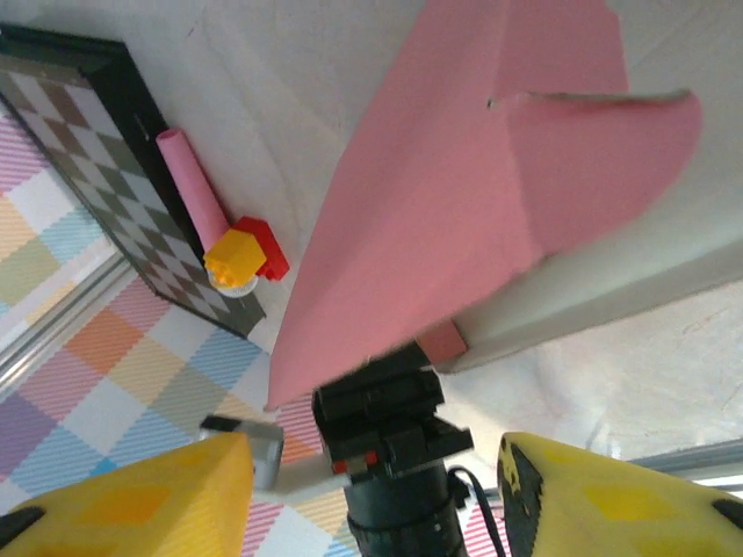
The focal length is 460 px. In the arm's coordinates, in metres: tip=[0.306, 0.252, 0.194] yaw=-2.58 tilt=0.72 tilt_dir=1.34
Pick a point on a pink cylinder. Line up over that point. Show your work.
Pink cylinder: pixel (207, 215)
Where the gripper would land: (608, 58)
Error right in the image ≈ -0.273 m
Error up in the image ≈ -0.209 m
Image right, in the arm's axes = (cos(yaw), sin(yaw)) = (cos(-2.58), sin(-2.58)) = (-0.846, -0.533)
Image up, in the arm's axes = (-sin(yaw), cos(yaw)) = (0.533, -0.846)
Move = error right · image right + error up · image up = -0.273 · (-0.846, -0.533) + (-0.209) · (0.533, -0.846) = (0.120, 0.322) m
Target = tip + move = (0.306, 0.252) + (0.120, 0.322) = (0.426, 0.574) m
Length of the move = √(0.120² + 0.322²) = 0.344 m
Already lined up (within 0.02 m)? 0.344 ≥ 0.02, so no
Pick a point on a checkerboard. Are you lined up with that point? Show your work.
Checkerboard: pixel (52, 99)
Where the gripper would land: (608, 58)
Error right in the image ≈ -0.389 m
Error up in the image ≈ -0.115 m
Image right, in the arm's axes = (cos(yaw), sin(yaw)) = (cos(-2.58), sin(-2.58)) = (-0.846, -0.533)
Image up, in the arm's axes = (-sin(yaw), cos(yaw)) = (0.533, -0.846)
Move = error right · image right + error up · image up = -0.389 · (-0.846, -0.533) + (-0.115) · (0.533, -0.846) = (0.268, 0.305) m
Target = tip + move = (0.306, 0.252) + (0.268, 0.305) = (0.574, 0.557) m
Length of the move = √(0.268² + 0.305²) = 0.406 m
Lined up (within 0.02 m)? 0.406 ≥ 0.02, so no
